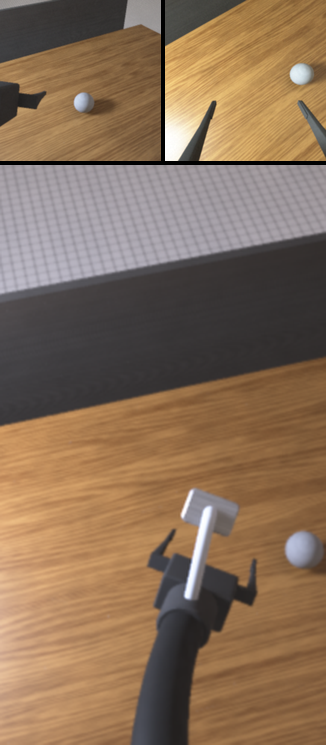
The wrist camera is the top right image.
* **camera depth of the ball at column 301, row 73:** 28.7 cm
* **which nearer the spot at column 238, row 102 or the spot at column 194, row 40:** the spot at column 238, row 102
* **the spot at column 254, row 18 camera range:** 44.1 cm
